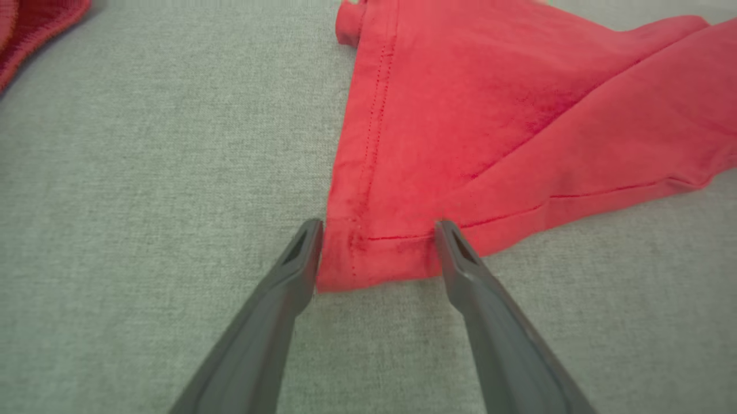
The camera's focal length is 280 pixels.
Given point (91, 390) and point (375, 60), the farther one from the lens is point (375, 60).
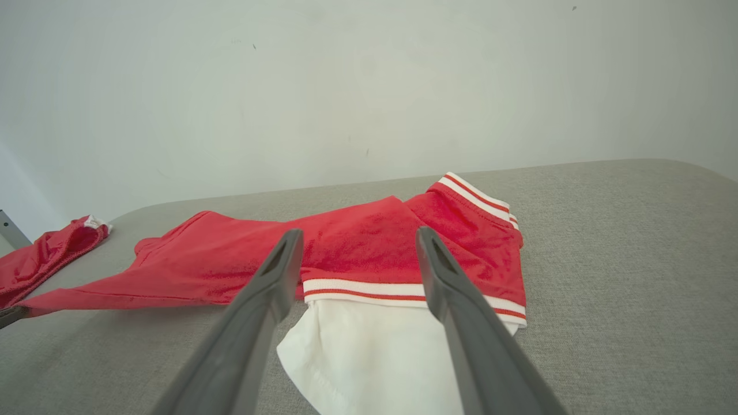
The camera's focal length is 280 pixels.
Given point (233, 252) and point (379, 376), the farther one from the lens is point (233, 252).
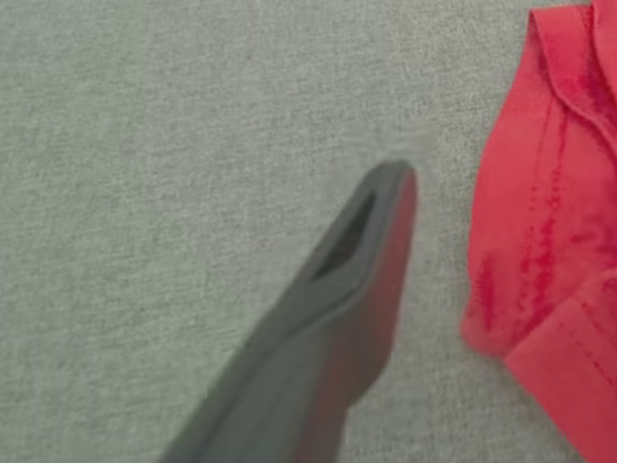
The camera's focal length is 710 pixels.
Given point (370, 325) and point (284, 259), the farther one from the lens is point (284, 259).
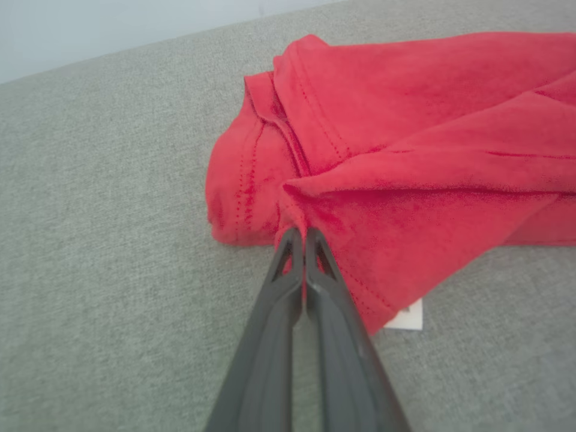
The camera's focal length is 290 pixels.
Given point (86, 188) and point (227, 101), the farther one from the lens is point (227, 101).
